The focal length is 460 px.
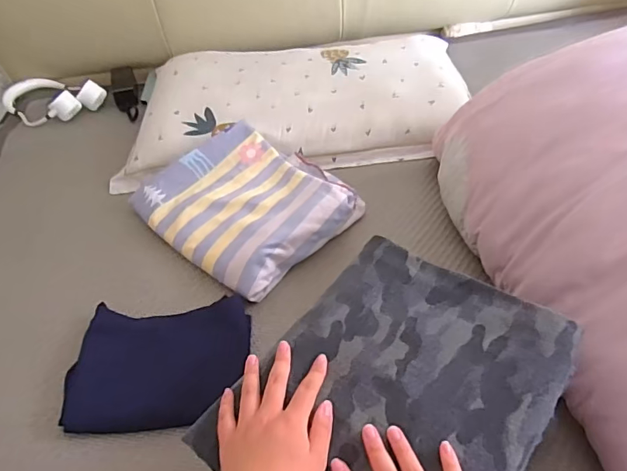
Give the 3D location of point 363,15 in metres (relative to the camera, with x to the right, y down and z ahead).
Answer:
(0.132, -0.575, 1.204)

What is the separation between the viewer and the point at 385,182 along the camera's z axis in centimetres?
85.4

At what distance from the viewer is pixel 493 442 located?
1.243 feet

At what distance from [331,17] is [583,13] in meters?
0.720

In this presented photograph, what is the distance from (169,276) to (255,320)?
0.178 meters

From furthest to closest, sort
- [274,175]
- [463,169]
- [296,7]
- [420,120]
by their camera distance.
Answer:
[296,7]
[420,120]
[274,175]
[463,169]

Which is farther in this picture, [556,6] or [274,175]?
[556,6]

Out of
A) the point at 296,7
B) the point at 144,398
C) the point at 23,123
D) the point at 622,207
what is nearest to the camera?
the point at 622,207

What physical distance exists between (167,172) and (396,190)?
42.2cm

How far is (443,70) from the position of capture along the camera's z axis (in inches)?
38.84

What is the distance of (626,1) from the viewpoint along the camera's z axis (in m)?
1.295

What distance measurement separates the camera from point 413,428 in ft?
1.310

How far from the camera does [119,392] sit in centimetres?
58.3

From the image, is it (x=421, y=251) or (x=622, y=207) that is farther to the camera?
(x=421, y=251)

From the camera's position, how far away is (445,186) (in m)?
0.735

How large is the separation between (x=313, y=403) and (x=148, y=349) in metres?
0.295

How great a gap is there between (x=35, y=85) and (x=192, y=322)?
980 millimetres

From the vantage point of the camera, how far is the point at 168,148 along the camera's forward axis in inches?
35.73

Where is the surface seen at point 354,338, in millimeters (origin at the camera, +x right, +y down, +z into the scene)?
(41, 104, 469)

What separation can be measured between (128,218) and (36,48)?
0.955 metres

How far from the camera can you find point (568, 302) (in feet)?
1.641

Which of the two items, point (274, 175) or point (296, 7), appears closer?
point (274, 175)

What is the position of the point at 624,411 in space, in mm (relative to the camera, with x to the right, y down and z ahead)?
(288, 162, 425)
